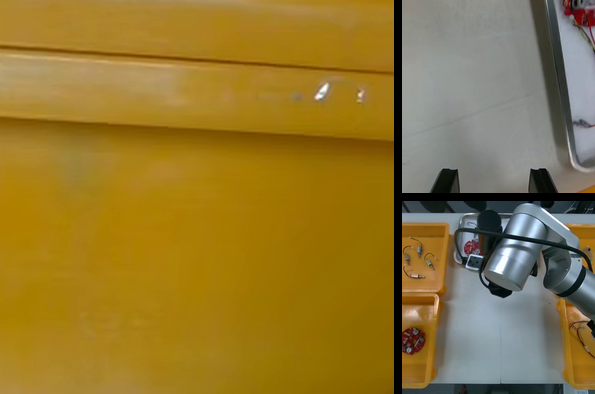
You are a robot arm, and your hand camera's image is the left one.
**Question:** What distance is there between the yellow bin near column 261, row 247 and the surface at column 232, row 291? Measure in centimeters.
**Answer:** 1.8 cm.

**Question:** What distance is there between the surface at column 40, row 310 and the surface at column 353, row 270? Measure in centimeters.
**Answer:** 10.9 cm.

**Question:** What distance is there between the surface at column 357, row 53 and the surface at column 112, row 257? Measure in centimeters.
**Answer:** 11.4 cm.

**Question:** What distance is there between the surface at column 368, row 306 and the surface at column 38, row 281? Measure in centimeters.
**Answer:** 11.4 cm.

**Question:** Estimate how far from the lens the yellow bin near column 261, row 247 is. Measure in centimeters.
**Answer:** 24.9 cm.

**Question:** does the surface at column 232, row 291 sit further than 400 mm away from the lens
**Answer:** No.

